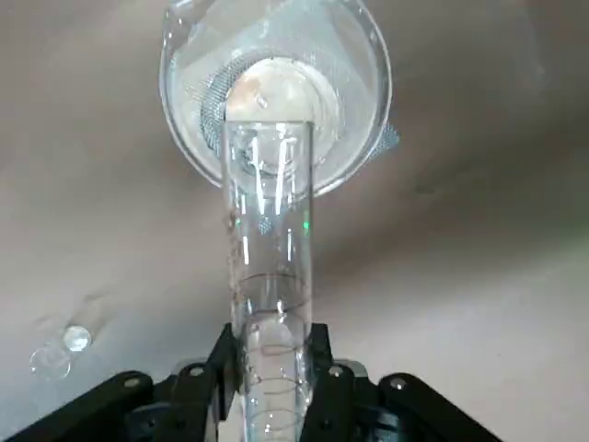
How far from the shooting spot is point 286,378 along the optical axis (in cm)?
14.0

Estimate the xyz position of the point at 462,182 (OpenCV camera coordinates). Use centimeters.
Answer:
(19.2, -5.0, 41.0)

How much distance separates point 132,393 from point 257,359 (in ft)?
0.160

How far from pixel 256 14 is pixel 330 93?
0.073m

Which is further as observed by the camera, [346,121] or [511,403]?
[511,403]

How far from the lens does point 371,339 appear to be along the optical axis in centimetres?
43.8

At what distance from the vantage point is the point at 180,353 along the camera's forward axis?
0.421 metres

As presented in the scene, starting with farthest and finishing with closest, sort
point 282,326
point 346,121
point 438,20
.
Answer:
point 438,20 → point 346,121 → point 282,326

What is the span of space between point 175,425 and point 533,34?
0.489 meters

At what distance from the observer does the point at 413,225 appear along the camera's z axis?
0.415 m

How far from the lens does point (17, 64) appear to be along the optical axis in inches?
13.81

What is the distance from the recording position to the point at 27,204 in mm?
376

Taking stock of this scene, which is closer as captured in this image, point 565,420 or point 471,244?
point 471,244

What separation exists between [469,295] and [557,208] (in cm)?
14.6

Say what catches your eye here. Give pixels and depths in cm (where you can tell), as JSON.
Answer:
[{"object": "beaker", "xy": [275, 87]}, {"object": "cylinder", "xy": [266, 275], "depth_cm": 13.1}]

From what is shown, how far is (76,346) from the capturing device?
40.9cm

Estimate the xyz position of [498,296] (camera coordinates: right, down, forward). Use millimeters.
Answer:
(252, 88, 441)

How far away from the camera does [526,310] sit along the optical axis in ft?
1.470
